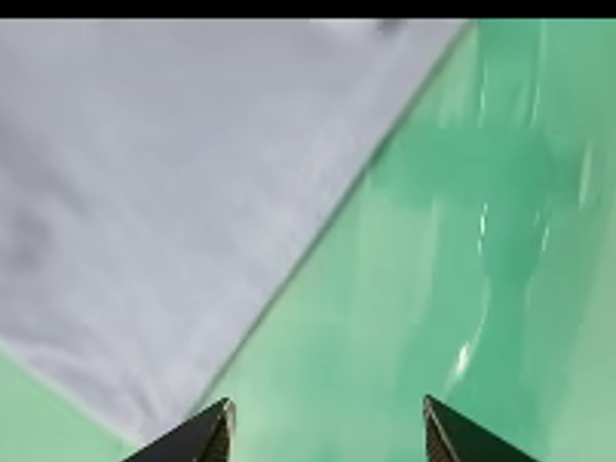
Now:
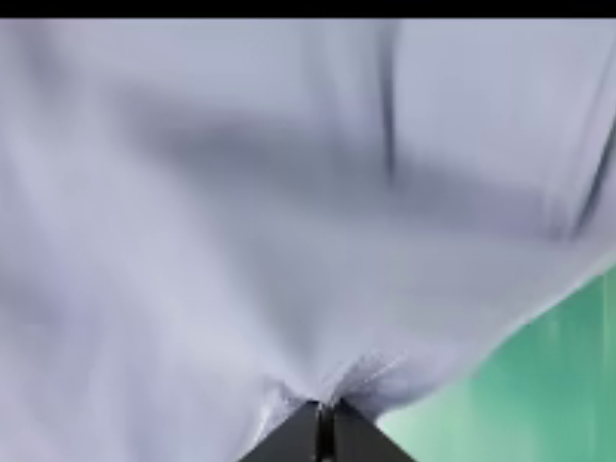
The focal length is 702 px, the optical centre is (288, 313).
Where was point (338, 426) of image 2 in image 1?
on the gripper
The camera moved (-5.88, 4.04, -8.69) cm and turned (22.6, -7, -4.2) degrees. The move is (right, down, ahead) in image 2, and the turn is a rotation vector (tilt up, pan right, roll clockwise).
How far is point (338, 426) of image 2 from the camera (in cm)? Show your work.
In image 1: it moves with the camera, so can't triangulate
Depth by eye ≈ 15.2 cm
